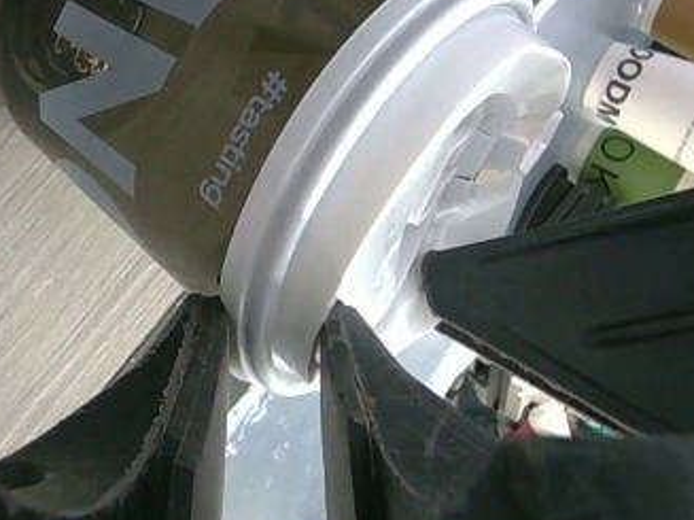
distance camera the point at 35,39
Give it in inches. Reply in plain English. Relative to the camera, the point at 35,39 sits at a depth of 6.5 inches.
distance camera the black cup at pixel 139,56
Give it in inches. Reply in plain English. Relative to the camera, the black cup at pixel 139,56 sits at a depth of 5.7 inches.
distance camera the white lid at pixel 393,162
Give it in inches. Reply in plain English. Relative to the camera, the white lid at pixel 393,162 sits at a depth of 4.8 inches.
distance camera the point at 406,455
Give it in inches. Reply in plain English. Relative to the camera, the point at 406,455 sits at a depth of 3.1 inches.
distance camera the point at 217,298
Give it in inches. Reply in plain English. Relative to the camera, the point at 217,298 sits at a depth of 5.5 inches.
